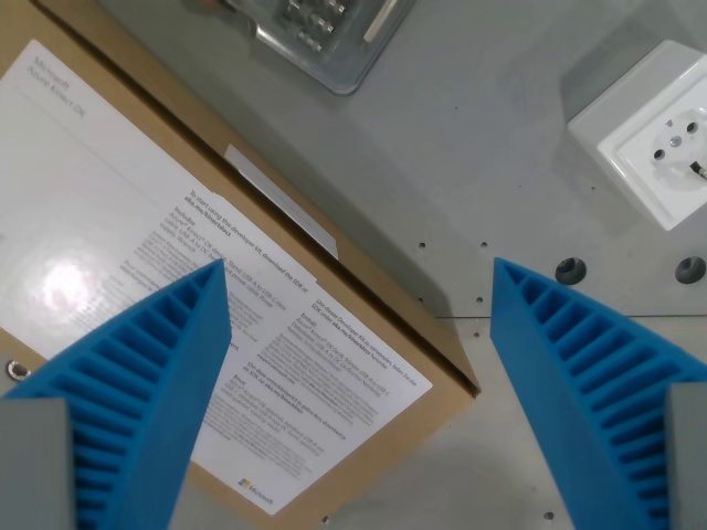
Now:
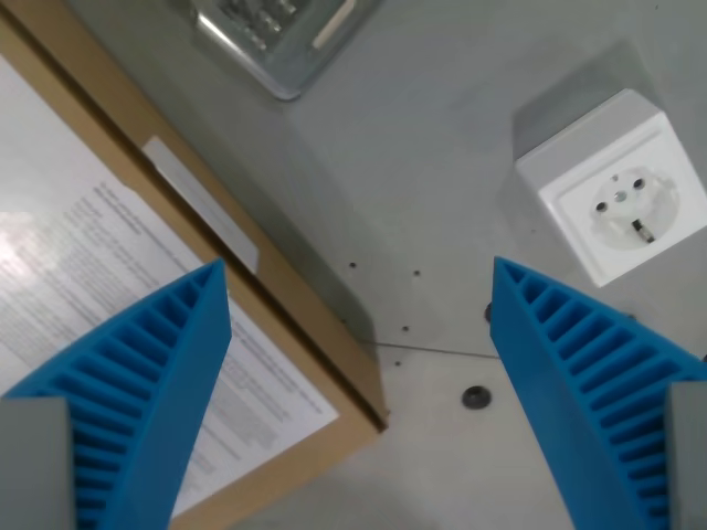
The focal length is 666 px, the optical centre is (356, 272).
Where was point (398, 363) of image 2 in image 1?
[476, 334]
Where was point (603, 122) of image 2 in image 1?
[650, 72]
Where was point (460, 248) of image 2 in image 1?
[523, 215]
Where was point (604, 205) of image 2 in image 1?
[661, 152]
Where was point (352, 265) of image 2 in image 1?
[422, 245]
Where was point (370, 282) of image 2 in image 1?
[440, 259]
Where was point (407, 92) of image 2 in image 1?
[456, 72]
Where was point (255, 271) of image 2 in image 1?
[337, 257]
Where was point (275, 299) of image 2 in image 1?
[359, 281]
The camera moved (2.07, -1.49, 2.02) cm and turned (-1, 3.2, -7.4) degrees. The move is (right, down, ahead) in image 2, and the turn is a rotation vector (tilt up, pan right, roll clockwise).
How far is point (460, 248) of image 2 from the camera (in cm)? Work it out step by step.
Same point in image 1: (523, 215)
Lens distortion: small
With the camera's turn undone = (523, 215) rotated by (1, -3.2, 7.4) degrees = (491, 223)
Disparity in x = 491 - 460 = 31 px
Pixels from centre = 491 - 356 = 135 px
Depth = (focal length × move right - pixels from centre × move ahead) / disparity = (666 × 2.07 - 135 × 2.02) / 31 = (1378.62 - 272.7) / 31 = 1105.92 / 31 = 35.7 cm
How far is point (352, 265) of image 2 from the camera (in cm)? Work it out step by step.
Same point in image 1: (422, 245)
Lens distortion: small
With the camera's turn undone = (422, 245) rotated by (1, -3.2, 7.4) degrees = (388, 240)
Disparity in x = 388 - 352 = 36 px
Pixels from centre = 388 - 356 = 32 px
Depth = (focal length × move right - pixels from centre × move ahead) / disparity = (666 × 2.07 - 32 × 2.02) / 36 = (1378.62 - 64.64) / 36 = 1313.98 / 36 = 36.5 cm
